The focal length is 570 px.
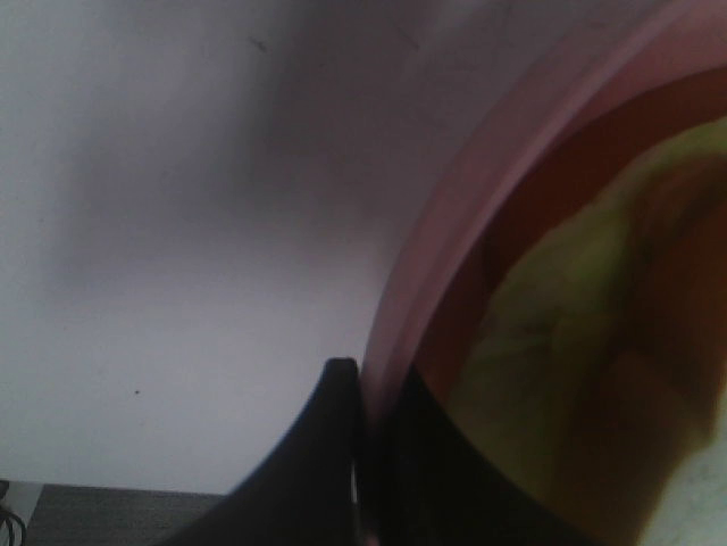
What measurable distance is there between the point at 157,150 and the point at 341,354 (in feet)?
0.315

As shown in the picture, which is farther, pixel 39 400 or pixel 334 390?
pixel 39 400

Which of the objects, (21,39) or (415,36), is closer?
(21,39)

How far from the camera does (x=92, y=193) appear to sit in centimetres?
15.0

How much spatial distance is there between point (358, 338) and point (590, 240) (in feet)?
0.357

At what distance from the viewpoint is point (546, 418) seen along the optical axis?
0.390 feet

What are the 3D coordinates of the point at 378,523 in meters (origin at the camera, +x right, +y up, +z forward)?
(0.003, -0.046, 0.097)

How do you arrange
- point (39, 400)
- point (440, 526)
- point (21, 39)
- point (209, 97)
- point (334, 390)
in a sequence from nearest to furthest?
point (440, 526) → point (334, 390) → point (21, 39) → point (209, 97) → point (39, 400)

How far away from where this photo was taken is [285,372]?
0.200m

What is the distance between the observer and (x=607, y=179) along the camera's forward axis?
110 mm

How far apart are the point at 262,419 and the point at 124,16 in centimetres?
13.8

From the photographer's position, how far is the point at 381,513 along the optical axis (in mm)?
96

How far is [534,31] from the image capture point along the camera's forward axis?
17.4 centimetres

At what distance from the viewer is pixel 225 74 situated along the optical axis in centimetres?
14.8

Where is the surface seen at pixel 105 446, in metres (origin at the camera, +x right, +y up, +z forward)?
(-0.085, -0.064, 0.187)

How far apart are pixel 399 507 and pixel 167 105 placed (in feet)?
0.376

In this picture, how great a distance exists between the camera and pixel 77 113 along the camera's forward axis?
0.140 meters
